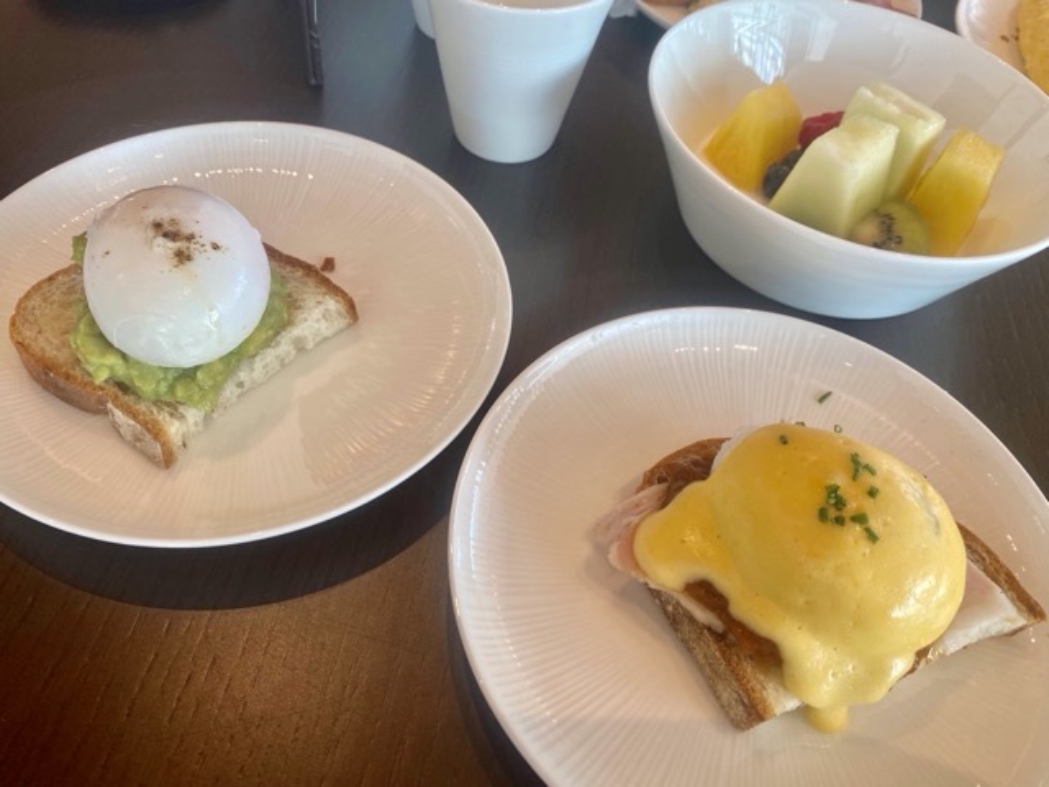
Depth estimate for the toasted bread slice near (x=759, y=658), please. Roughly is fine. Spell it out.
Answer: Thirteen inches
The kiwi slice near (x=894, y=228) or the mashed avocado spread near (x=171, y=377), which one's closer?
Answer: The mashed avocado spread
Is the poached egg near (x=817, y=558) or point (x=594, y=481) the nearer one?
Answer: The poached egg near (x=817, y=558)
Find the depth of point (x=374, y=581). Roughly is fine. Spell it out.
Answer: Fourteen inches
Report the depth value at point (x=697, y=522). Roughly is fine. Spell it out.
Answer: Thirteen inches
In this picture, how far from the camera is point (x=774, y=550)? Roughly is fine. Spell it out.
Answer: Thirteen inches
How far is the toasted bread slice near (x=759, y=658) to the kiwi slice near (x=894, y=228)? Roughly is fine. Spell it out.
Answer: Seven inches
